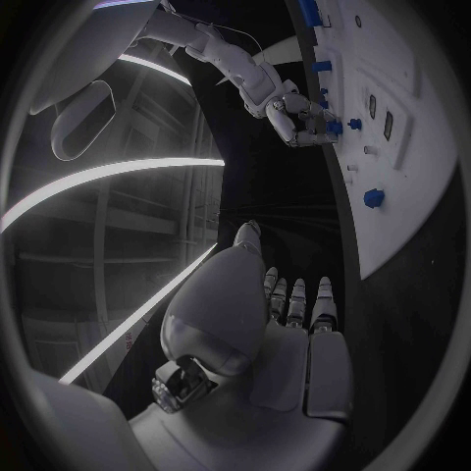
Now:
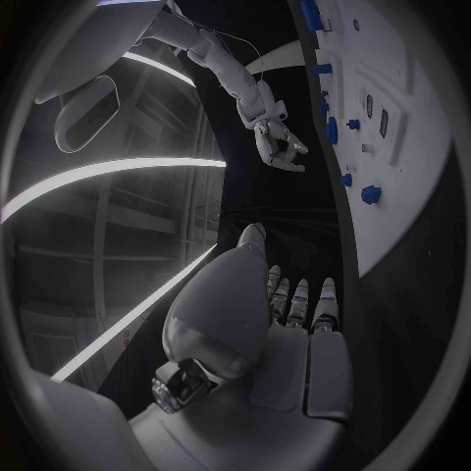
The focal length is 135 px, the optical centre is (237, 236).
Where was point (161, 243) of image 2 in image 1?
[161, 244]
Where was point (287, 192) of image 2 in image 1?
[286, 190]
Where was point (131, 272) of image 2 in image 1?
[132, 274]
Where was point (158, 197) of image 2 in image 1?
[157, 198]
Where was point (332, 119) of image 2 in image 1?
[332, 117]
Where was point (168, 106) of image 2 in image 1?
[165, 106]
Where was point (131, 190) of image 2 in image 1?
[130, 193]
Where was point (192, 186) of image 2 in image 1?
[191, 186]
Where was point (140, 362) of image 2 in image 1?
[144, 365]
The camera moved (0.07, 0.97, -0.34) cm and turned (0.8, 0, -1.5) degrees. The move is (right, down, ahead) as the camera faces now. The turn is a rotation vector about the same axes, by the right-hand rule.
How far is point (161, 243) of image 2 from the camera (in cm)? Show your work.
Same point in image 1: (161, 244)
Lens distortion: too large to triangulate
Depth by eye: about 224.8 cm
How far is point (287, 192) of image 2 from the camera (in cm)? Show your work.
Same point in image 1: (286, 190)
Lens distortion: too large to triangulate
Depth by eye: about 115.0 cm
